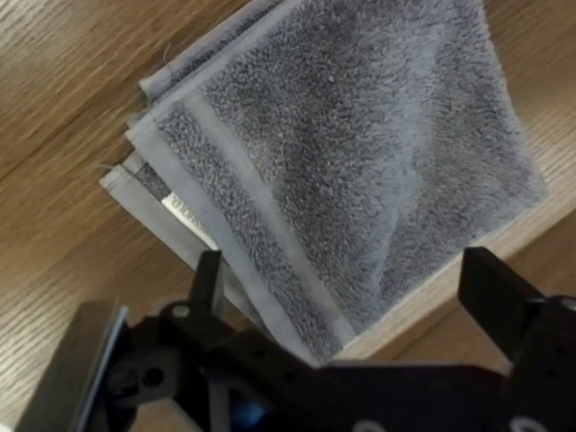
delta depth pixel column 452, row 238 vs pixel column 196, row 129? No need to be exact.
54 mm
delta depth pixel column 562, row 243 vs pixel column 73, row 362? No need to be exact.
186 mm
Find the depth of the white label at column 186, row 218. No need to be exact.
222 mm
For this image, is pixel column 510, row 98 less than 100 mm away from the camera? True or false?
false
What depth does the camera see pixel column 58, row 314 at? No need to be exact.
227 mm
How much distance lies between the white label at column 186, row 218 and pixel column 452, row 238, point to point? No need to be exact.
152 mm
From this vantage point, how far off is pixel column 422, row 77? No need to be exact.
223 mm
